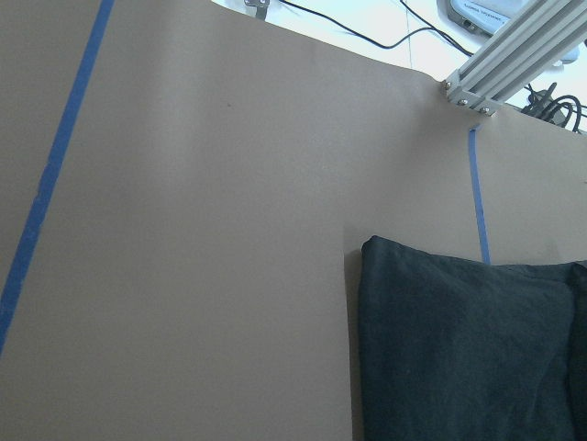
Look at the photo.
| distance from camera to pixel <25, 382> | 25.9 centimetres. |
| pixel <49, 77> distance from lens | 33.6 centimetres. |
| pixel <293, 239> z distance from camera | 36.3 centimetres. |
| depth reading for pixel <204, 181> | 35.2 centimetres. |
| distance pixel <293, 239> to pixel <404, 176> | 14.8 centimetres. |
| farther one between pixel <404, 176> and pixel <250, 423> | Pixel <404, 176>. |
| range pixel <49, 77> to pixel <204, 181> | 14.5 centimetres. |
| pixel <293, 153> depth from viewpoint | 39.5 centimetres. |
